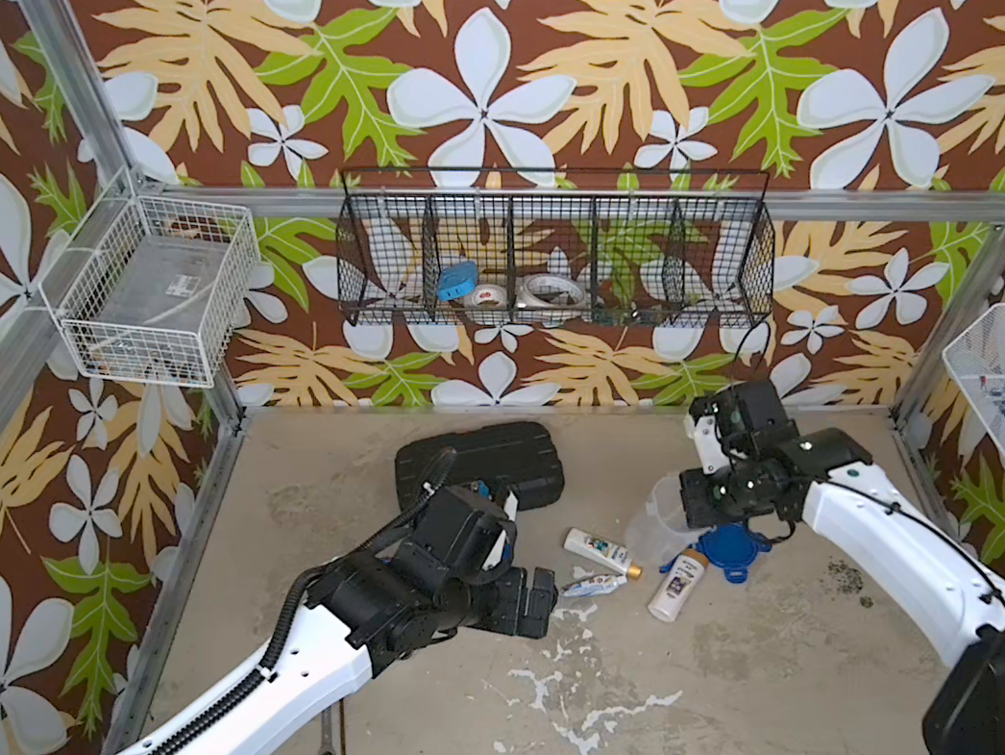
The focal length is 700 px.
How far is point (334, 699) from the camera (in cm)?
49.9
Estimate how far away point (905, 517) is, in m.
0.552
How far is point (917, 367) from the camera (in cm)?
119.3
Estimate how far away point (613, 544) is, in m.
1.027
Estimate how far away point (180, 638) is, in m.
0.966
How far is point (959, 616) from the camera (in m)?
0.488
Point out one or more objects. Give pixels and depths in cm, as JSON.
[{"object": "blue tape roll in basket", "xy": [457, 280], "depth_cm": 97.5}, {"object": "white tape roll in basket", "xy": [547, 286], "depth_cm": 100.3}, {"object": "black wire basket back", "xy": [645, 248], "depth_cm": 99.0}, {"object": "white wire basket", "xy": [156, 289], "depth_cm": 87.1}]
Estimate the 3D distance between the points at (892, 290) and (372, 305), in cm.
80.7
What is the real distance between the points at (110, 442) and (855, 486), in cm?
88.8
